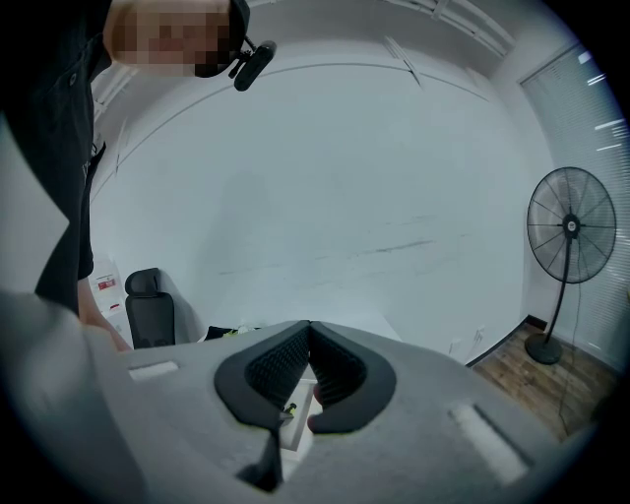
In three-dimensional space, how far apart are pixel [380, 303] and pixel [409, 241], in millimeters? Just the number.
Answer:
307
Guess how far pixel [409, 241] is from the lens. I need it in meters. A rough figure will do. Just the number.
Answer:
0.59
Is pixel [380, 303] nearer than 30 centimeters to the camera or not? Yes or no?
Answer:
No
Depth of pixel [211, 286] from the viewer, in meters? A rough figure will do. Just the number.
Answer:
0.66
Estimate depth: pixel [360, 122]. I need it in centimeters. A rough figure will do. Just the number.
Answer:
55
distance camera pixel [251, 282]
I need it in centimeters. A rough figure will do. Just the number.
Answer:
64
